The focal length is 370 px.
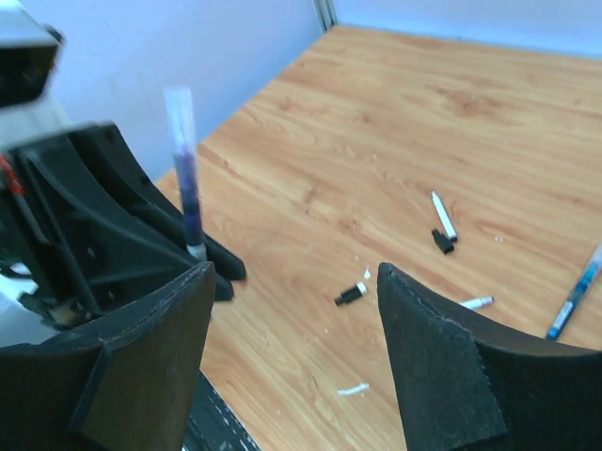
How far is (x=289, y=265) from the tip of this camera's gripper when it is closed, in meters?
0.360

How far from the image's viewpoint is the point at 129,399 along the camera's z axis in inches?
2.92

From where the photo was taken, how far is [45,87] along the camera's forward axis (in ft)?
0.634

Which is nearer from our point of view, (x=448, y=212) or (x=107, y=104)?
(x=448, y=212)

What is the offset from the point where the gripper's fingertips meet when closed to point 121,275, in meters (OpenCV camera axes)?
(-0.092, 0.010, 0.054)

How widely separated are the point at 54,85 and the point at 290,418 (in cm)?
63.3

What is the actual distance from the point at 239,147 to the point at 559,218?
20.71 inches

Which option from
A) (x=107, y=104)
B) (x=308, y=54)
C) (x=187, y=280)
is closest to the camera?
(x=187, y=280)

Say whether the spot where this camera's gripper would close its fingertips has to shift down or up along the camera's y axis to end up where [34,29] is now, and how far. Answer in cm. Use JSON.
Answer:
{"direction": "up", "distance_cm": 11.1}

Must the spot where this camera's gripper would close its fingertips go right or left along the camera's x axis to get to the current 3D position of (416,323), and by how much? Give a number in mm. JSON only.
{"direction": "right", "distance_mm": 39}

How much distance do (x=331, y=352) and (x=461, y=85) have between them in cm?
48.1

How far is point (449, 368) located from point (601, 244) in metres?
0.417

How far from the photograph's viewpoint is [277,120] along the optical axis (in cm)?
71.7

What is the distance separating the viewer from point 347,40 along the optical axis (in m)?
0.810

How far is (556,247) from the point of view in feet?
1.315

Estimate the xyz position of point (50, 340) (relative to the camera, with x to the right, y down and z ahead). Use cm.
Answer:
(-4.9, 2.3, 7.1)

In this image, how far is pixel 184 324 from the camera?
0.109 metres

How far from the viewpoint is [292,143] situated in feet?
2.167

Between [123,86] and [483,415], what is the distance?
2.513ft

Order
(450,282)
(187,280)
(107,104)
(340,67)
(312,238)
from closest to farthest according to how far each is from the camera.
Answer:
(187,280), (450,282), (312,238), (107,104), (340,67)

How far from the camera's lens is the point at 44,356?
1.96 inches

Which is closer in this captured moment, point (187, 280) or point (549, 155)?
point (187, 280)

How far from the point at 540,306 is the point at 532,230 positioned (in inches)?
3.73

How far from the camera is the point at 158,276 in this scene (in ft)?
0.667

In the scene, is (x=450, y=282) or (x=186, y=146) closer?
(x=186, y=146)

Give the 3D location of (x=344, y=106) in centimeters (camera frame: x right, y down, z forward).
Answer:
(8.5, -21.5, 67.4)

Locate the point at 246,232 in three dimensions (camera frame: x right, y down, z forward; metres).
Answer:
(-0.080, 0.015, 0.569)
